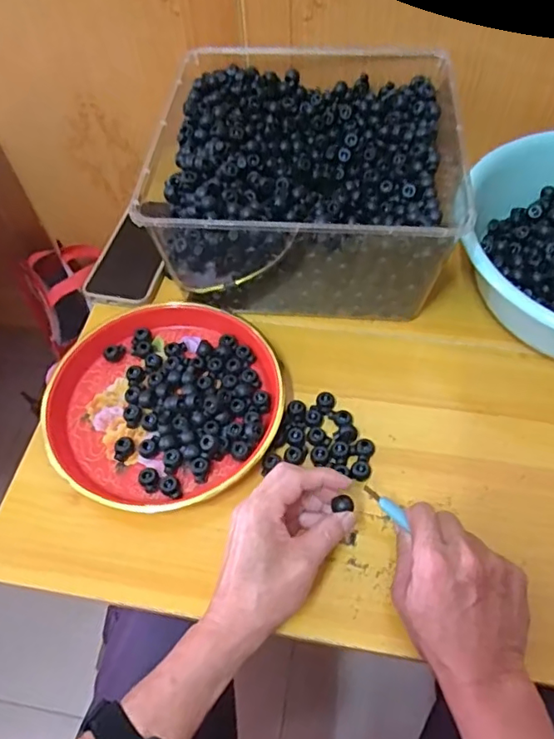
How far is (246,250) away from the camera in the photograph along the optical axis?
1.630ft

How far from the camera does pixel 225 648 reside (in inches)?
14.56

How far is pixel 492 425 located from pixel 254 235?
10.79 inches

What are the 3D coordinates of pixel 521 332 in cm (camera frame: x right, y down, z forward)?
(23.6, -3.6, 53.6)

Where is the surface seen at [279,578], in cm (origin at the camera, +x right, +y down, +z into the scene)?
(0.1, 14.5, 38.6)

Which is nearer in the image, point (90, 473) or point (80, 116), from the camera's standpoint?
point (90, 473)

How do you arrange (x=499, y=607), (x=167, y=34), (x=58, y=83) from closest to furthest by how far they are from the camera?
(x=499, y=607), (x=167, y=34), (x=58, y=83)

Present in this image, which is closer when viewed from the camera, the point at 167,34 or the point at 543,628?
the point at 543,628

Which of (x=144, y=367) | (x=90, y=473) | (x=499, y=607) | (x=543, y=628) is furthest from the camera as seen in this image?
(x=144, y=367)

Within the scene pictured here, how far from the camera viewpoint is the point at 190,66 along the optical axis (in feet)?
1.976

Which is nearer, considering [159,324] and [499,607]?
[499,607]

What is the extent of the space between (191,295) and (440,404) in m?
0.271

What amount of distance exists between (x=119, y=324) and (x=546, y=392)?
419 mm

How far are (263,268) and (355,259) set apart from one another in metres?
0.086

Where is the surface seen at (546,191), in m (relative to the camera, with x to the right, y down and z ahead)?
(0.292, -0.192, 0.601)

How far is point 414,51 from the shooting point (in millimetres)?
583

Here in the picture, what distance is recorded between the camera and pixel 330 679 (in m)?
0.808

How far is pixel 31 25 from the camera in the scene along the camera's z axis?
62.0 centimetres

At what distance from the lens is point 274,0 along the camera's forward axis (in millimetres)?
562

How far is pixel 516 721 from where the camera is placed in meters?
0.349

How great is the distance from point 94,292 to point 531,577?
1.676 feet

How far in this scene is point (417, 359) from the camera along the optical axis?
552 mm

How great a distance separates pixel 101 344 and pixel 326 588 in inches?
12.45
